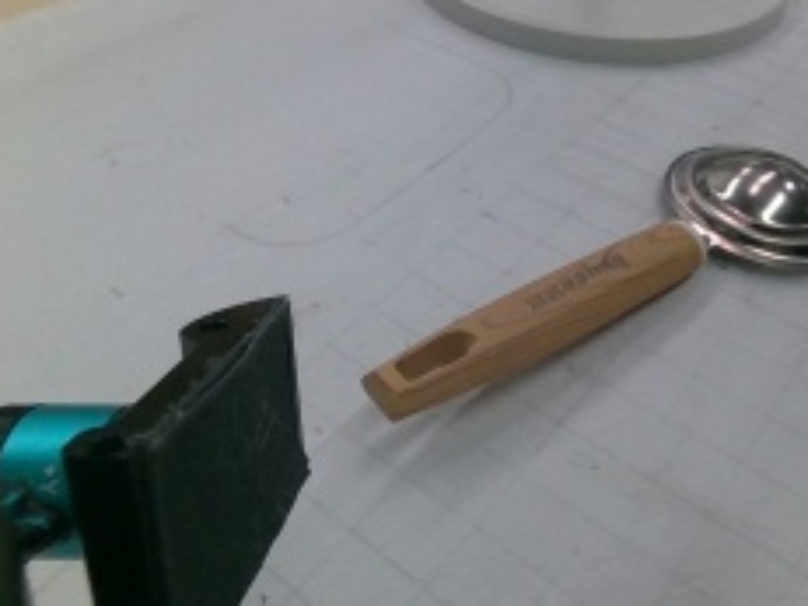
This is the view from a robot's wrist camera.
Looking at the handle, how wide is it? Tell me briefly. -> About 2.0cm.
